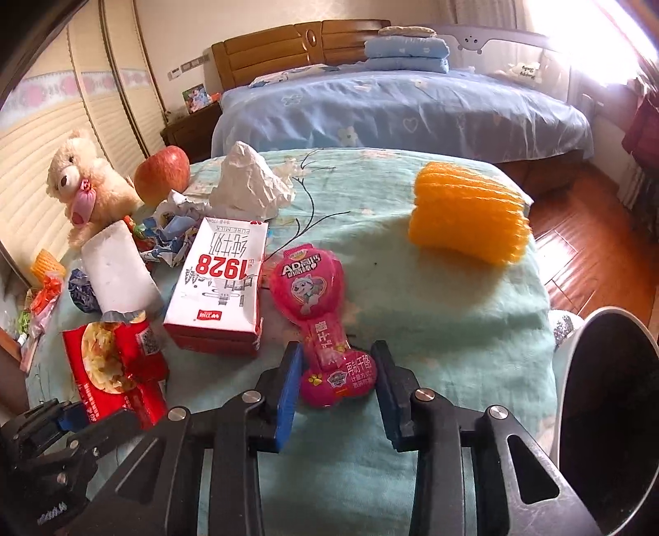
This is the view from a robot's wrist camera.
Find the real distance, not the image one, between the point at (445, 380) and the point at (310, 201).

about 18.1 centimetres

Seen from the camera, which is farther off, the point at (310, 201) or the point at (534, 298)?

the point at (310, 201)

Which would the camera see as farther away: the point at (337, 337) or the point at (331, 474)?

the point at (337, 337)

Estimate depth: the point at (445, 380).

about 10.8 centimetres

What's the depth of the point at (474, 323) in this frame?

about 11.9 centimetres

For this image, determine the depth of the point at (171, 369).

about 13.2 centimetres

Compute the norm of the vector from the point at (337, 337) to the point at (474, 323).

about 7.3 centimetres

